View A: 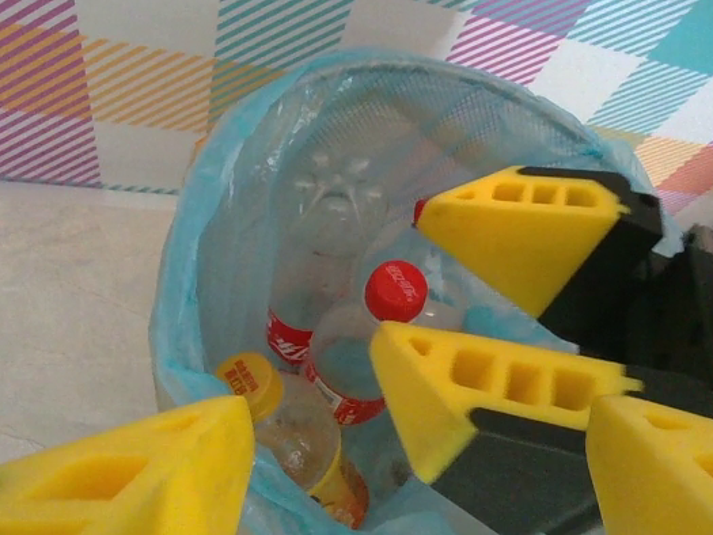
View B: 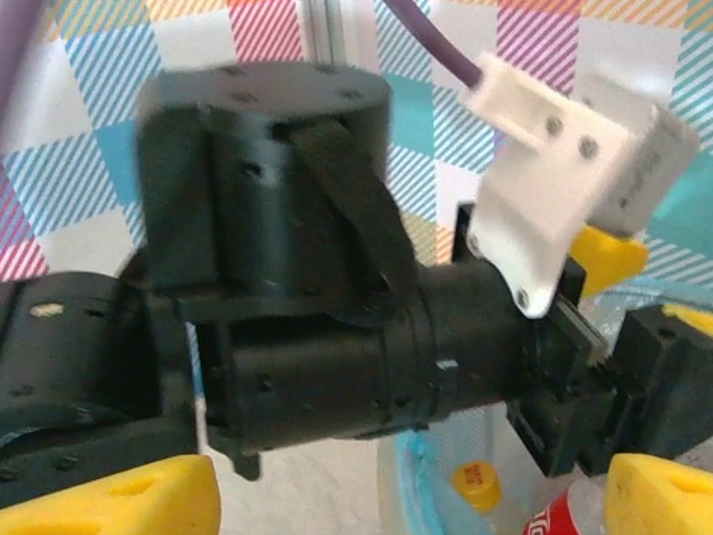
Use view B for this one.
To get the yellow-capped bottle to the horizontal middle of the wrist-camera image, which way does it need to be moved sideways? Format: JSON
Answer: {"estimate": "left"}
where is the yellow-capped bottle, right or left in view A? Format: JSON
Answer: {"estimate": "left"}
